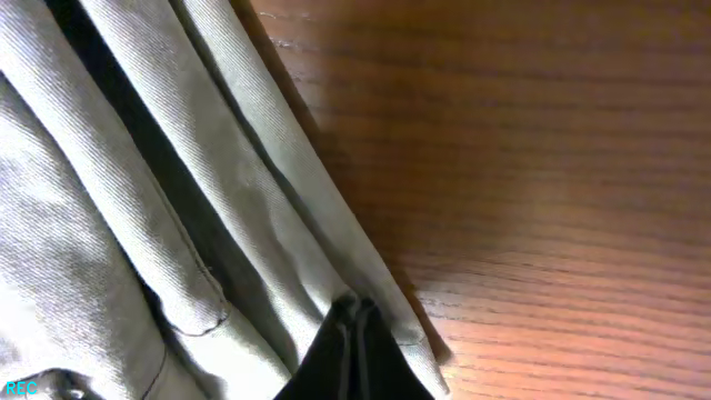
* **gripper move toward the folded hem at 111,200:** Left: 1.8 inches / up: 1.6 inches / back: 0.3 inches
